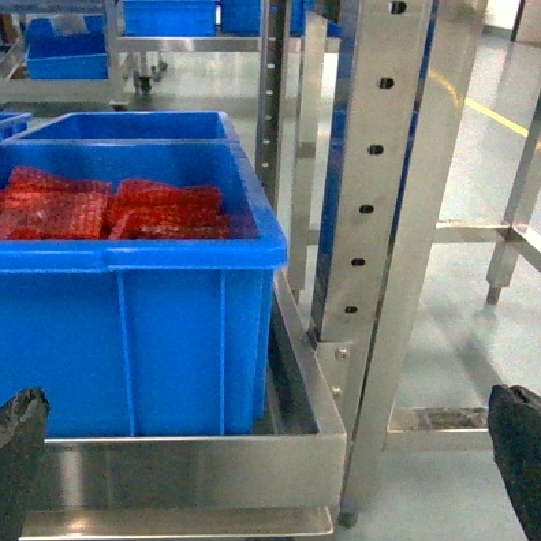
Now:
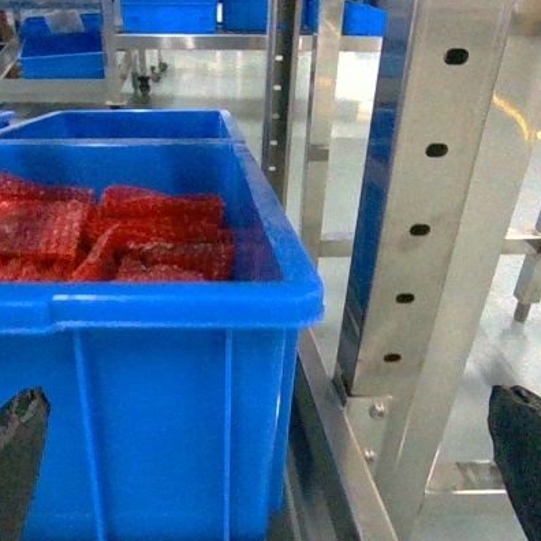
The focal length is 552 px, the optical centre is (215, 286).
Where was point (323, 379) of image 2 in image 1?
[299, 330]
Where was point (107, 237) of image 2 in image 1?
[124, 221]
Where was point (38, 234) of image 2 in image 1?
[67, 219]
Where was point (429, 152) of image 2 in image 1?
[370, 151]
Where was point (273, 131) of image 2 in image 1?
[266, 131]
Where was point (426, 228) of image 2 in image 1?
[371, 208]
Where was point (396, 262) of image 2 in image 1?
[350, 234]
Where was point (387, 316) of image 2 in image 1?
[345, 276]
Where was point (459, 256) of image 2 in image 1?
[402, 231]
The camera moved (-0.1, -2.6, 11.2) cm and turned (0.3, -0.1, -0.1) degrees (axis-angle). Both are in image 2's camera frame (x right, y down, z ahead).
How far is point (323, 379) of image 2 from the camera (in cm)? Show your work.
Match in image 1: (299, 330)
Lens distortion: small
Corrected for the turn = (299, 330) rotated by (-0.3, 0.1, 0.1) degrees = (300, 333)
Parallax in y = 333 − 379 = -46 px
Pixels from centre = 333 − 286 = 47 px
Depth = (focal length × move down − pixels from centre × move ahead) / parallax = (552 × (-2.6) − 47 × 11.2) / (-46) = (-1435.2 − 526.4) / (-46) = -1961.6 / (-46) = 42.6 cm
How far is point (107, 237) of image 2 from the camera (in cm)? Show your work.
Match in image 1: (124, 221)
Lens distortion: small
Corrected for the turn = (124, 221) rotated by (-0.3, 0.1, 0.1) degrees = (125, 224)
Parallax in x = 125 − 107 = 18 px
Pixels from centre = 125 − 215 = -90 px
Depth = (focal length × move right − pixels from centre × move ahead) / parallax = (552 × (-0.1) − (-90) × 11.2) / 18 = (-55.2 − (-1008)) / 18 = 952.8 / 18 = 52.9 cm
